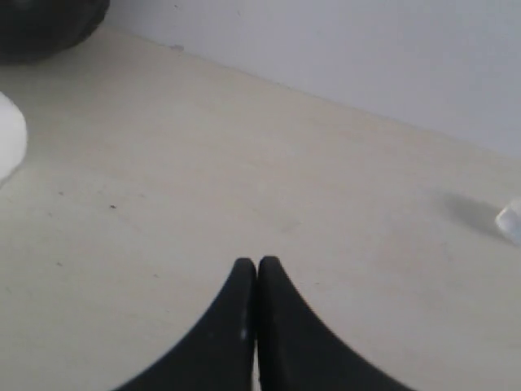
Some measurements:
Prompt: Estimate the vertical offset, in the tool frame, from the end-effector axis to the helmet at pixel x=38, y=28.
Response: up: 7.1 cm

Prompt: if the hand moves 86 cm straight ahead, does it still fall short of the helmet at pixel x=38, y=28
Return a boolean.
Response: false

